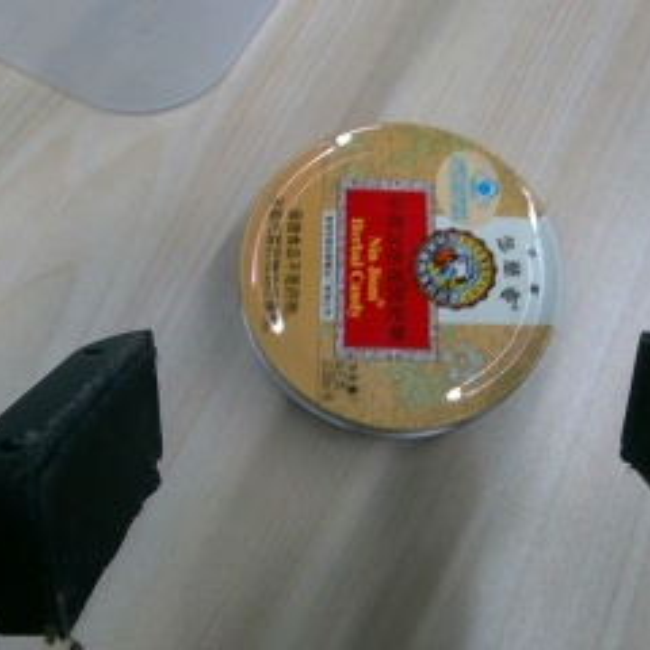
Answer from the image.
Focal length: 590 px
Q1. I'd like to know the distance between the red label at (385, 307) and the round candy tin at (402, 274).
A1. That's roughly 8 mm.

